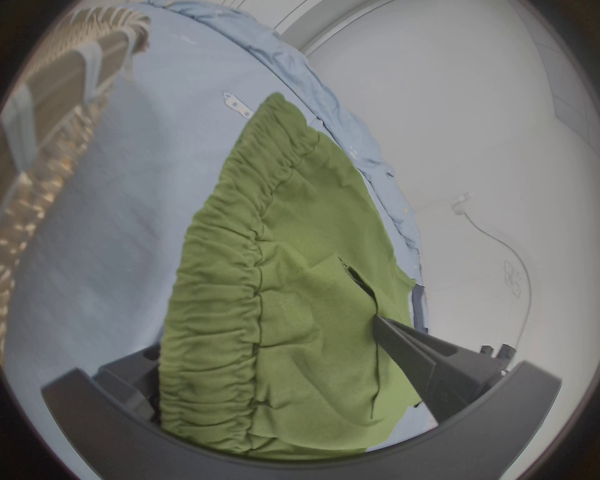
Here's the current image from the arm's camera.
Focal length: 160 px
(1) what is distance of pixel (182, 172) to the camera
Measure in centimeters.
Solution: Depth: 9 cm.
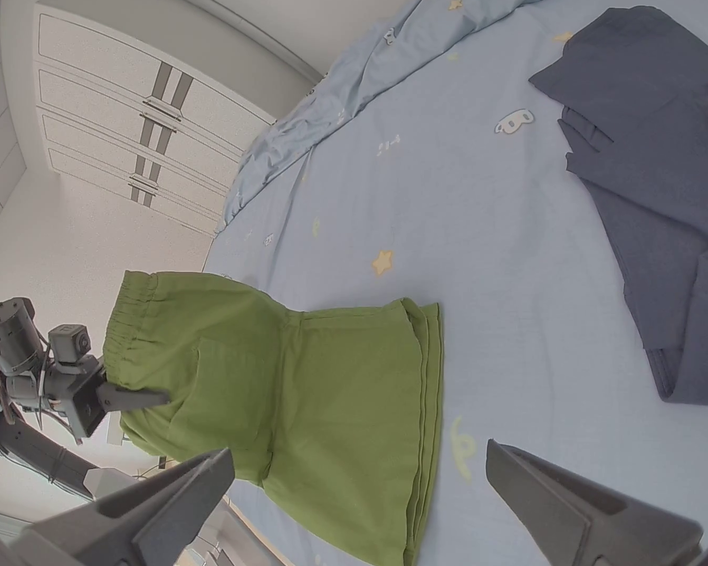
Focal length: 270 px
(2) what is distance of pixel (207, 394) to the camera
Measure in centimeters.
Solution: Depth: 24 cm.
